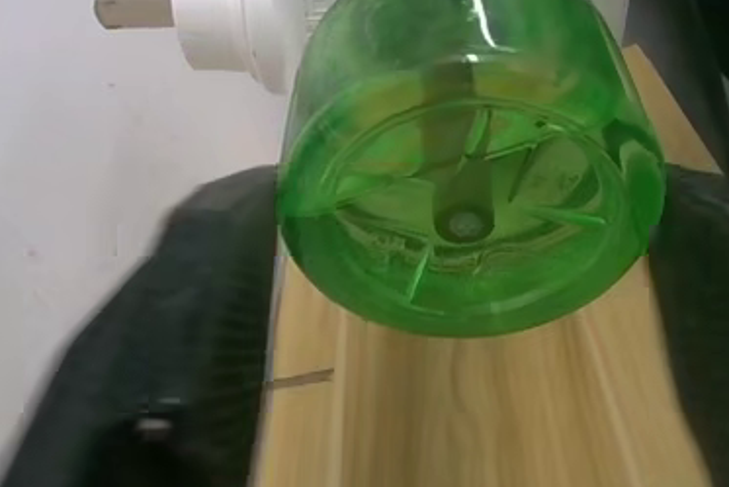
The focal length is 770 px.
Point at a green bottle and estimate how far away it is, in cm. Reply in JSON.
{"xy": [470, 190], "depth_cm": 9.0}
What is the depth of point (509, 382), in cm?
39.5
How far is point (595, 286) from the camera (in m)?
0.094
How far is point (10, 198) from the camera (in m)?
0.323
